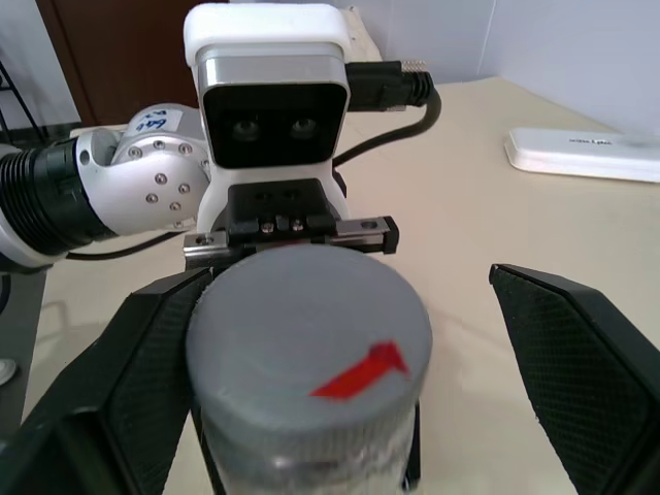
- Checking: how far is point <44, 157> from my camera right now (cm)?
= 19.1
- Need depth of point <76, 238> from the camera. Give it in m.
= 0.200
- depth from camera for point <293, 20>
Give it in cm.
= 10.8
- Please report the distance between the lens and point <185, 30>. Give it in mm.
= 107
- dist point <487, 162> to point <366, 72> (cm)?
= 44.1
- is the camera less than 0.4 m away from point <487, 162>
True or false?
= False
